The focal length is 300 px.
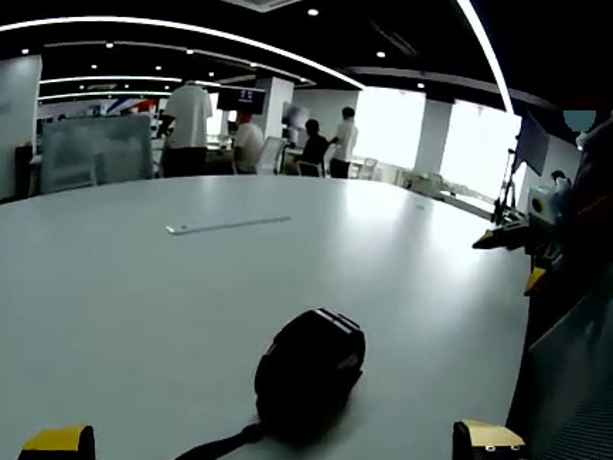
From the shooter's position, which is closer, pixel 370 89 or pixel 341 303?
pixel 341 303

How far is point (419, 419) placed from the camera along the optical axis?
204mm

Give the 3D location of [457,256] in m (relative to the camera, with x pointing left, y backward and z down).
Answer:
(-0.353, -0.634, 0.051)

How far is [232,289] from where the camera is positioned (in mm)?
352

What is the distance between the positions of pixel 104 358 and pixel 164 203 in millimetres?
521

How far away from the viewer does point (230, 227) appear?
1.839ft

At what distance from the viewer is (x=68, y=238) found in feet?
1.353

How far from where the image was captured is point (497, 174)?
5207mm

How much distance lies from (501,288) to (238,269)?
50.9 cm

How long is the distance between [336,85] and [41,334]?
7.876 m

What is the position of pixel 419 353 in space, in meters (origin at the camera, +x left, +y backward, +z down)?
(-0.126, -0.291, 0.130)

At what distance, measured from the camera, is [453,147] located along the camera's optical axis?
593.4 centimetres

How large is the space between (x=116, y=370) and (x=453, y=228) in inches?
38.50

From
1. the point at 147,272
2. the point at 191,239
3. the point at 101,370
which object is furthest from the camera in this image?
the point at 191,239

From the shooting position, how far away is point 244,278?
1.255 feet

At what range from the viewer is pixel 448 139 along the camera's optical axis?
6009 millimetres

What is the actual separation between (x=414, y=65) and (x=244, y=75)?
408.1 cm

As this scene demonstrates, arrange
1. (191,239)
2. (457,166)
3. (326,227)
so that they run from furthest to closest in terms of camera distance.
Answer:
(457,166) → (326,227) → (191,239)

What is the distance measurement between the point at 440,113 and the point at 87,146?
6836 millimetres

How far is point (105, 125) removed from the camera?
1.067 metres

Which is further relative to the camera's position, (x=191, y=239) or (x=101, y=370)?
(x=191, y=239)

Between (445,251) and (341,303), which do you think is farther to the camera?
(445,251)

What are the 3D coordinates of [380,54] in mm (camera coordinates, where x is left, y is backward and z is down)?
(-1497, -5218, -3617)
